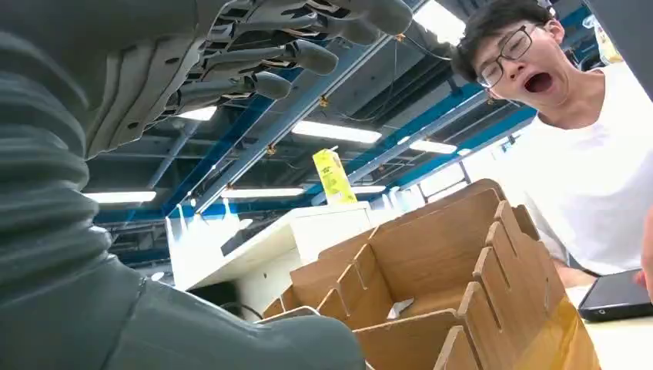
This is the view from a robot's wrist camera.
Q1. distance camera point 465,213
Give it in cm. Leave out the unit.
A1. 24.7

